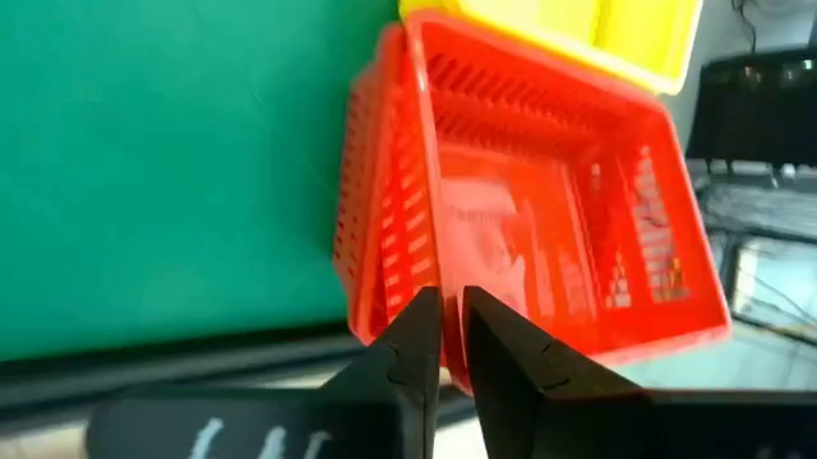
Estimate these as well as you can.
To reach the yellow basket located at column 628, row 36, does the gripper need to move down or up in the image?
Answer:
up
With the gripper not moving, is it right or left that the red basket located at column 531, row 198 must go in the image to align with it?
Answer:
left
The gripper won't move. Which way, right or left in this image, does the yellow basket located at column 628, row 36 have to travel to get in line with it?
Answer:
left
In the image, to move the red basket located at column 531, row 198 to the yellow basket located at column 628, row 36, is the direction down or up?
Answer:
up
